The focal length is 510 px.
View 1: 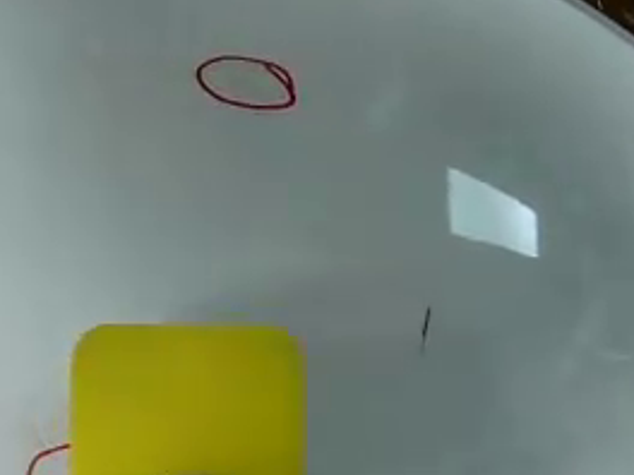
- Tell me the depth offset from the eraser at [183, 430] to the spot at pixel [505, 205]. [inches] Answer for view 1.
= 5.0
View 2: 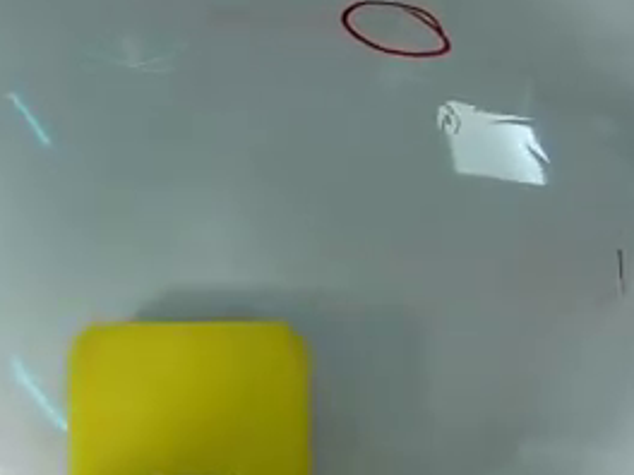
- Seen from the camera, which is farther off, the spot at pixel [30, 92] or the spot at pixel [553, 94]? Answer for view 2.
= spot at pixel [553, 94]
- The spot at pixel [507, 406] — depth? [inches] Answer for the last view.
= 5.4
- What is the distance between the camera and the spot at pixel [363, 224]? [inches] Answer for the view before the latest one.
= 7.4
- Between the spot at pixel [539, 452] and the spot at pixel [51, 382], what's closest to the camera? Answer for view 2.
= spot at pixel [51, 382]
